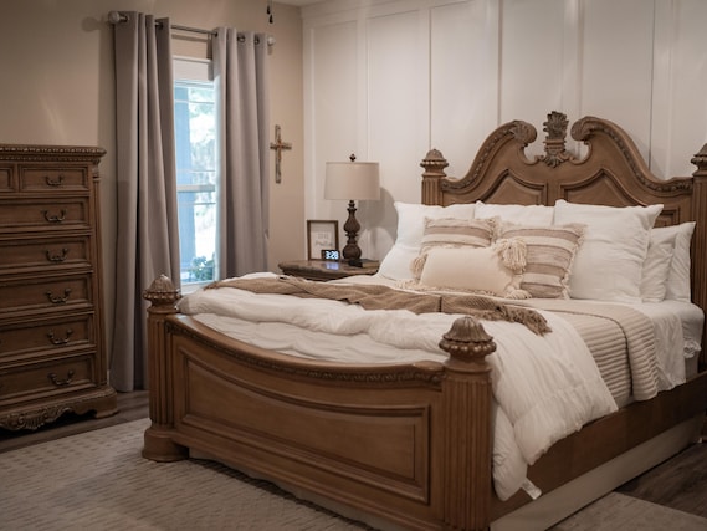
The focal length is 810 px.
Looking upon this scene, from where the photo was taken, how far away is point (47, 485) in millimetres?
3370

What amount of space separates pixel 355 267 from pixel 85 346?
1683mm

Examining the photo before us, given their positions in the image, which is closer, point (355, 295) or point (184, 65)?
point (355, 295)

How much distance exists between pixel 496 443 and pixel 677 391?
1457 millimetres

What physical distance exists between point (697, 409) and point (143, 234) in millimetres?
3137

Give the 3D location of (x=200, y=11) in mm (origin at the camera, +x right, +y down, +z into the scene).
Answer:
(-978, -1621, 5194)

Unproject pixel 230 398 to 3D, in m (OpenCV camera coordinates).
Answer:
(-0.50, 0.55, 3.33)

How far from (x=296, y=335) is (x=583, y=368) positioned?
3.52 feet

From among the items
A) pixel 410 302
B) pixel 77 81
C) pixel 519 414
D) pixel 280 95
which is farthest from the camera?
pixel 280 95

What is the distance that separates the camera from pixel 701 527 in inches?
113

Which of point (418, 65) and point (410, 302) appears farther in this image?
point (418, 65)

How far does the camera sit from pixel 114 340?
480 cm

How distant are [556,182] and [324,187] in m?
1.64

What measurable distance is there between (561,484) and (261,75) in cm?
356

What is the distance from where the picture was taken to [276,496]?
319cm

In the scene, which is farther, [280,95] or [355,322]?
[280,95]

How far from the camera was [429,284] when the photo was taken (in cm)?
394

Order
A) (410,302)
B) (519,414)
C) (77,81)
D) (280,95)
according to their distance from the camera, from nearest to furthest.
(519,414) → (410,302) → (77,81) → (280,95)

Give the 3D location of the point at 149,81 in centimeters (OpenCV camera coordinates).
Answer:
(-121, -109, 482)

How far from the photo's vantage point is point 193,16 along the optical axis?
5155 millimetres

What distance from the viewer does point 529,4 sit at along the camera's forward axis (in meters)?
4.51

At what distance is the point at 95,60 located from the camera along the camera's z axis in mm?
4707

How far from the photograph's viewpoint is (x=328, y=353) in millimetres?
2951
